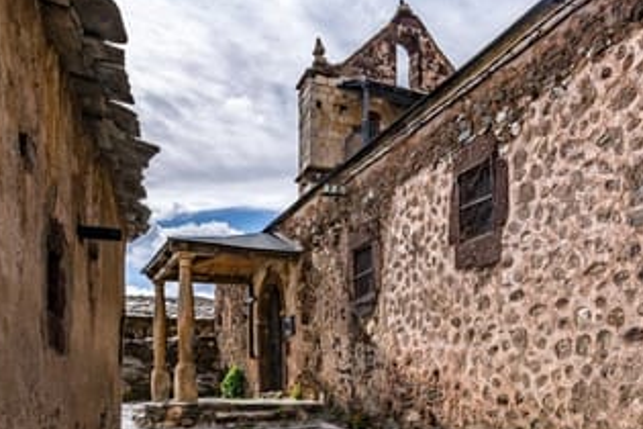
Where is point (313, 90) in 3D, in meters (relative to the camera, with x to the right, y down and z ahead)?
(-0.16, -2.93, 17.19)

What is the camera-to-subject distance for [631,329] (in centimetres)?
499

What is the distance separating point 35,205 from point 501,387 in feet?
15.5

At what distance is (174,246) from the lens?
498 inches

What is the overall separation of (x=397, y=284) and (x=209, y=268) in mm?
7056

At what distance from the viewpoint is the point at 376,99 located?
57.1 feet

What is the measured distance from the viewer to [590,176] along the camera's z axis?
5602mm

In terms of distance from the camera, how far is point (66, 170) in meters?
4.35

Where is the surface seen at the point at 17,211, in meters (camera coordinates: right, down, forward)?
(-1.24, -0.01, 3.08)

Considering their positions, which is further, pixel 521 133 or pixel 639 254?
pixel 521 133

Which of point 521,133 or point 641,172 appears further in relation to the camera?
point 521,133

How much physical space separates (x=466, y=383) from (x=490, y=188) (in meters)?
2.05

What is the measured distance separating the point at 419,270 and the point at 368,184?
7.20 feet

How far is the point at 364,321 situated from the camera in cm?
1022

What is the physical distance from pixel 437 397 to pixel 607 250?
11.0 ft

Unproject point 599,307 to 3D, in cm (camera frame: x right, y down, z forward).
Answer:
(216, 72, 537)

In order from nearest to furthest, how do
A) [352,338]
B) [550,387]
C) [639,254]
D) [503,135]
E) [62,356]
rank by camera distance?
[62,356] < [639,254] < [550,387] < [503,135] < [352,338]

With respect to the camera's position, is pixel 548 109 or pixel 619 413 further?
pixel 548 109

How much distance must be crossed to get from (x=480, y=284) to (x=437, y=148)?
76.0 inches

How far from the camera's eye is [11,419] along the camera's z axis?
2.91m

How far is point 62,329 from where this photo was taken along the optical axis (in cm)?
412

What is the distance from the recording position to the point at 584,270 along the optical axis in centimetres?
557

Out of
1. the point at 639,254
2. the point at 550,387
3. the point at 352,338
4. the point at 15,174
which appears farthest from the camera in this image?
the point at 352,338
